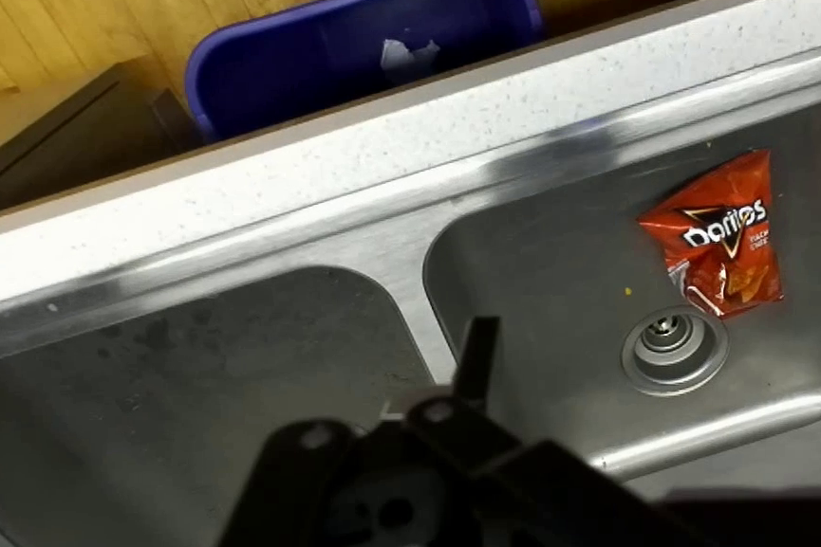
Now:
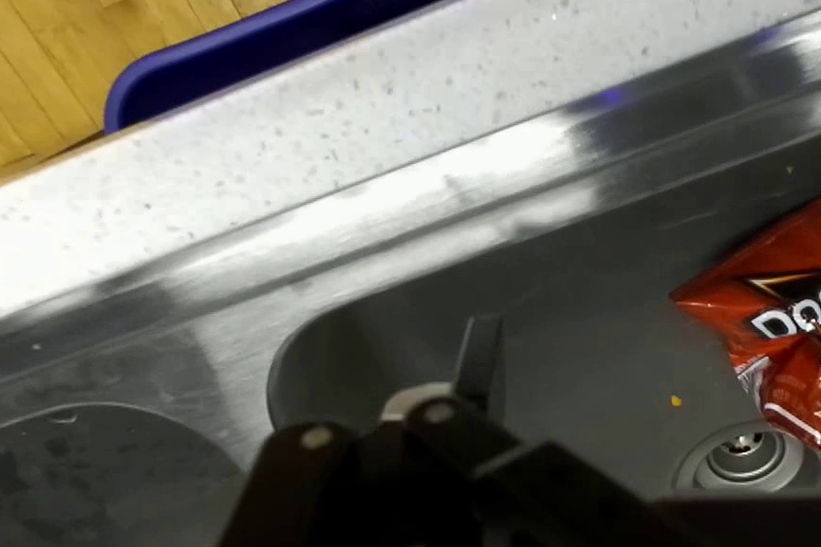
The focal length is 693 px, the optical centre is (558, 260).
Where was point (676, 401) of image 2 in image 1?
[628, 291]
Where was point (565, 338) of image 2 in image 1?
[562, 247]
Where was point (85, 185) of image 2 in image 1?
[355, 140]
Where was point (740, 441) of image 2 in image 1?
[663, 325]
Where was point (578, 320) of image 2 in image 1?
[572, 235]
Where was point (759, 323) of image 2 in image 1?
[688, 236]
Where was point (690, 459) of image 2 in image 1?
[631, 334]
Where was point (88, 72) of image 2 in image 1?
[78, 13]
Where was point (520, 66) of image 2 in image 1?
[591, 92]
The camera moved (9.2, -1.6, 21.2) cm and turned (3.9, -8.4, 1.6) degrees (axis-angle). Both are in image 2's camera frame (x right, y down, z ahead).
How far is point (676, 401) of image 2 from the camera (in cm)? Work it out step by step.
Same point in image 1: (628, 291)
Lens distortion: small
With the camera's turn undone = (628, 291) rotated by (-3.9, 8.4, -1.6) degrees = (735, 337)
Disparity in y = 337 − 401 = -64 px
Pixels from centre = 337 − 260 = 77 px
Depth = (focal length × move down − pixels from centre × move ahead) / disparity = (693 × (-1.6) − 77 × 21.2) / (-64) = (-1108.8 − 1632.4) / (-64) = -2741.2 / (-64) = 42.8 cm
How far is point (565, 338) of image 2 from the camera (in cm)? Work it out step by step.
Same point in image 1: (562, 247)
Lens distortion: small
With the camera's turn undone = (562, 247) rotated by (-3.9, 8.4, -1.6) degrees = (665, 293)
Disparity in x = 665 − 565 = 100 px
Pixels from centre = 665 − 558 = 107 px
Depth = (focal length × move right − pixels from centre × move ahead) / disparity = (693 × 9.2 − 107 × 21.2) / 100 = (6375.6 − 2268.4) / 100 = 4107.2 / 100 = 41.1 cm
